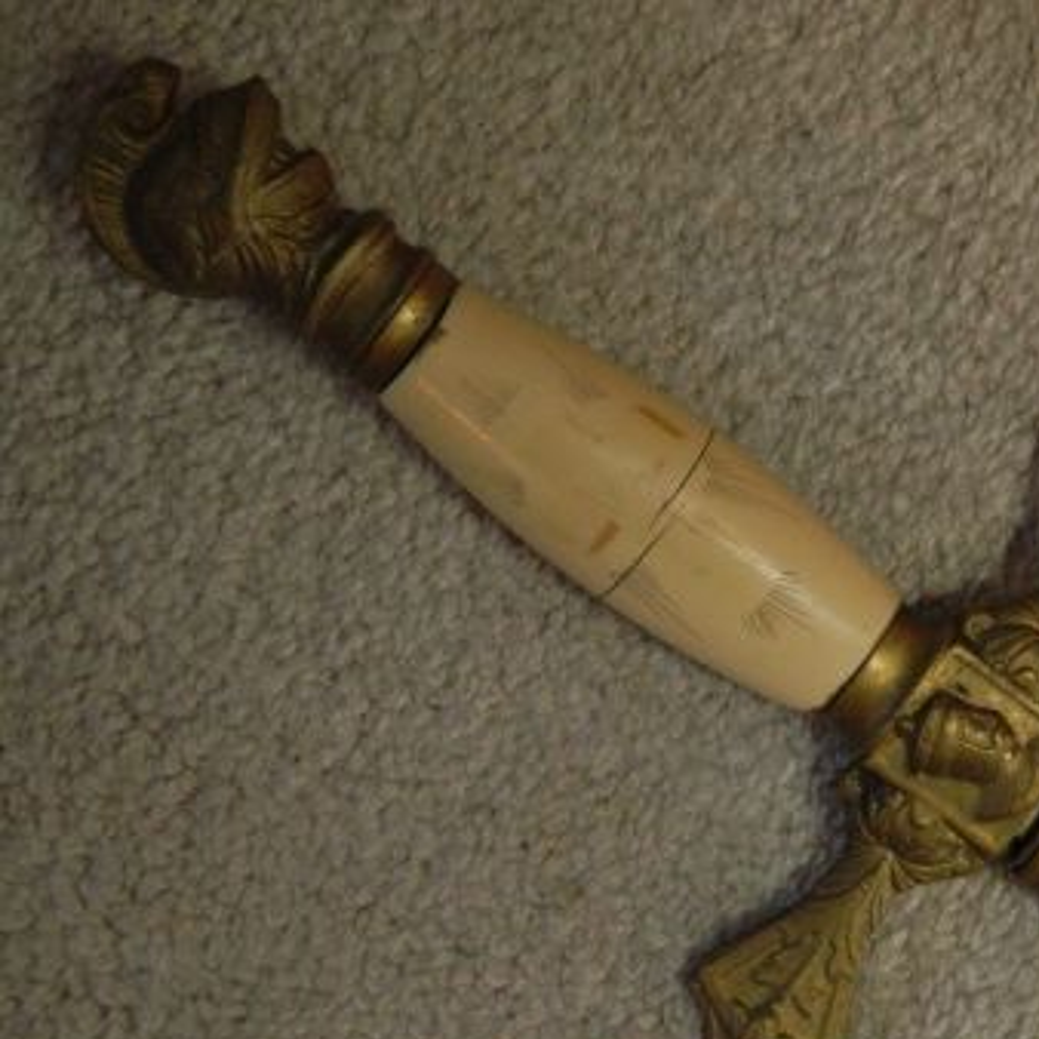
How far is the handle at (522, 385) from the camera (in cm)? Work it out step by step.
Endpoints: (97, 105), (853, 670)
True size ≈ 14.2 cm
Size in pixels = sqrt((853 - 97)^2 + (670 - 105)^2) = 944 px
Focal length ≈ 4770 px
Distance from the camera = focal length * true size / size in pixels = 4770 * 14.2 / 944 = 71.8 cm
